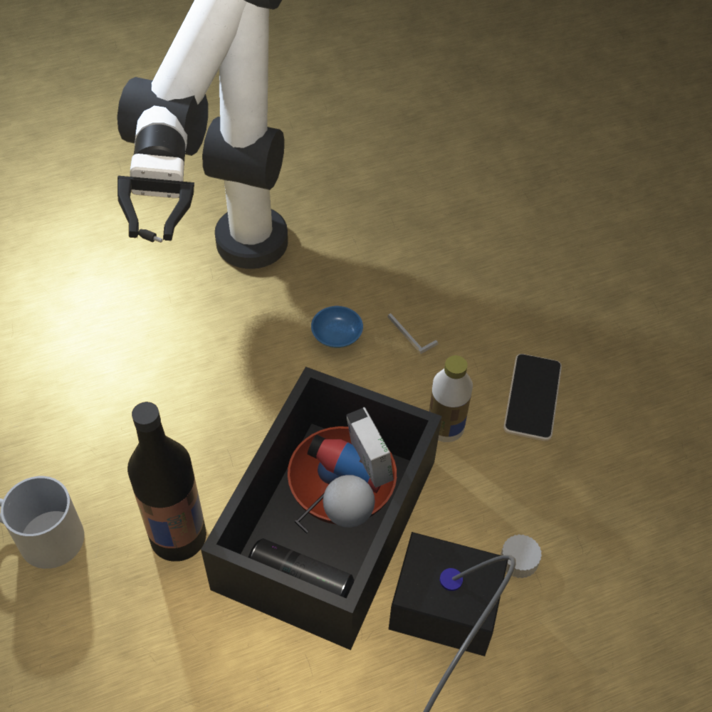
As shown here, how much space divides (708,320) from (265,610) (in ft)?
2.752

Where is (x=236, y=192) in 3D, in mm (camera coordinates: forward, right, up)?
(1542, -184, 251)

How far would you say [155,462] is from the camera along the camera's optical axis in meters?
1.164

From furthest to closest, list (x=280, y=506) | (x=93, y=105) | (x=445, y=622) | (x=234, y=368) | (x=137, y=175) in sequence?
(x=93, y=105), (x=234, y=368), (x=280, y=506), (x=137, y=175), (x=445, y=622)

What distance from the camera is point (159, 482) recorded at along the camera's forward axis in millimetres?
1178

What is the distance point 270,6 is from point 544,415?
68.8 centimetres

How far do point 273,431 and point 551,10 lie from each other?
1.235 metres

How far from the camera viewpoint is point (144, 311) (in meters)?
1.588

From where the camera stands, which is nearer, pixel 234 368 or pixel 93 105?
pixel 234 368

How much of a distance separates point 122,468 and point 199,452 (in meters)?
0.109

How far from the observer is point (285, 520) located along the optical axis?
53.99 inches

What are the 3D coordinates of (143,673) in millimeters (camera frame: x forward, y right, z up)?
(1245, -263, -393)

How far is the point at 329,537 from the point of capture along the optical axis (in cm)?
135.8

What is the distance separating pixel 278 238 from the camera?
1.640 m

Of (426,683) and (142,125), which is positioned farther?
(142,125)

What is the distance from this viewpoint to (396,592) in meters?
1.231

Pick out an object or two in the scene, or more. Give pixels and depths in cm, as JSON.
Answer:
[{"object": "bottle", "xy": [339, 458], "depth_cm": 133.3}, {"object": "bowl", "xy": [337, 327], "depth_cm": 157.2}]

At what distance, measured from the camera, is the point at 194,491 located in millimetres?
1243
